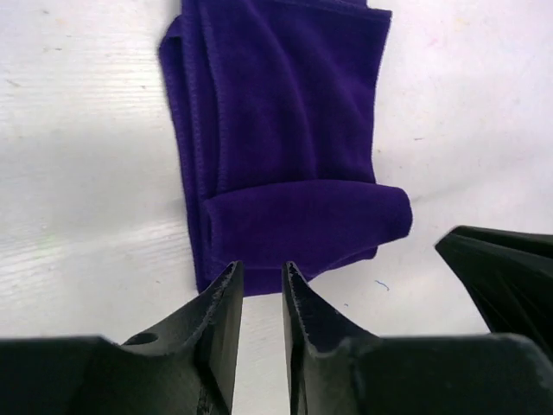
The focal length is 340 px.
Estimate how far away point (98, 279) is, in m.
0.215
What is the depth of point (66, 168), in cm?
19.3
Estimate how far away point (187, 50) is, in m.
0.194
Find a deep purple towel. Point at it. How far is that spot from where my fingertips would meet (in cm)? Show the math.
Where the fingertips would meet: at (263, 266), depth ≈ 14.8 cm
Deep purple towel: at (271, 78), depth ≈ 21.7 cm
Forward = object depth - fingertip depth = 21.7 - 14.8 = 6.9 cm
Right of the fingertips ≈ 0.1 cm
Down from the fingertips ≈ -11.0 cm
Total distance = √(forward² + right² + down²) = √(6.9² + 0.1² + (-11.0)²) = 13.0 cm
